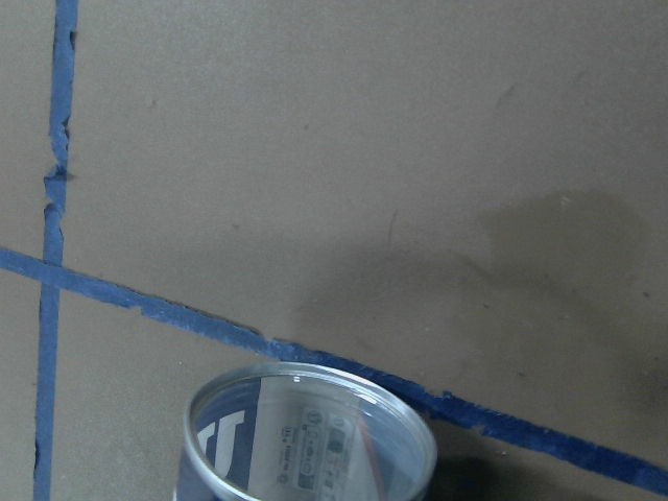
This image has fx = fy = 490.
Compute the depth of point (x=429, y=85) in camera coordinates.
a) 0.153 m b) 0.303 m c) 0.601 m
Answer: a
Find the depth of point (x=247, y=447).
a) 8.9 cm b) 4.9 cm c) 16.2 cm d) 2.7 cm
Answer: c
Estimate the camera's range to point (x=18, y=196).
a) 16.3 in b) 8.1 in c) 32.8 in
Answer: b
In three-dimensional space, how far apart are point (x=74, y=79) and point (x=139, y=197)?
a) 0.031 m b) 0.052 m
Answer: b
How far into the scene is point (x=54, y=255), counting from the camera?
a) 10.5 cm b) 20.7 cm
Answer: b
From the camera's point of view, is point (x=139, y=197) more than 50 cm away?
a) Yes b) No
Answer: b
